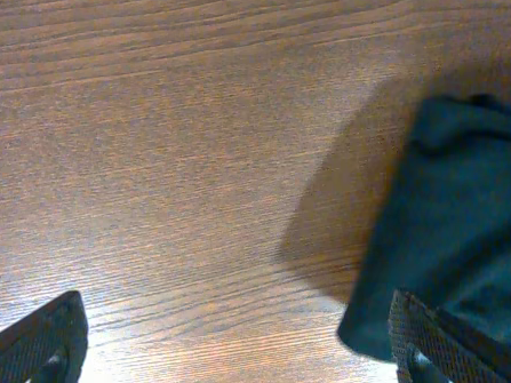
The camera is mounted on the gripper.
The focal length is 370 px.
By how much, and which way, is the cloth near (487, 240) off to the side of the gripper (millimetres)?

right 145 millimetres

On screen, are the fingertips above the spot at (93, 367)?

yes

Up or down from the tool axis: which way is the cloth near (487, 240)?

down

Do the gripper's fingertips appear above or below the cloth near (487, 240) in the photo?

below

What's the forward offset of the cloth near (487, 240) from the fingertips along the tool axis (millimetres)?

approximately 107 millimetres

